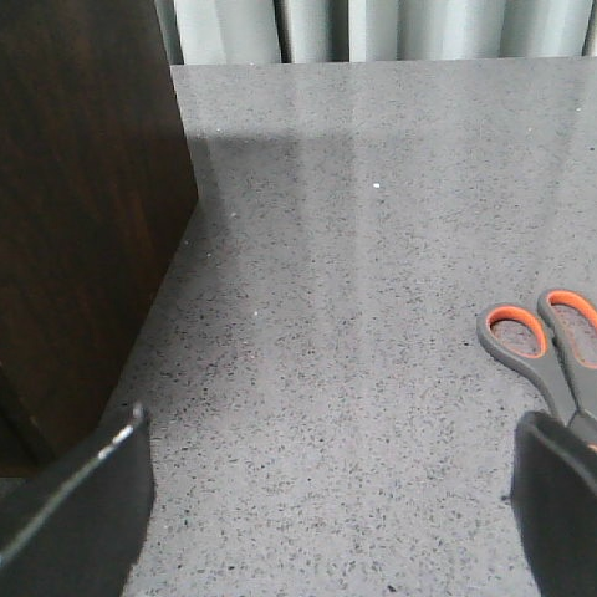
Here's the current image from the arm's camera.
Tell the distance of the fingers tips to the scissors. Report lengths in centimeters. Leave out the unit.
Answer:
25.2
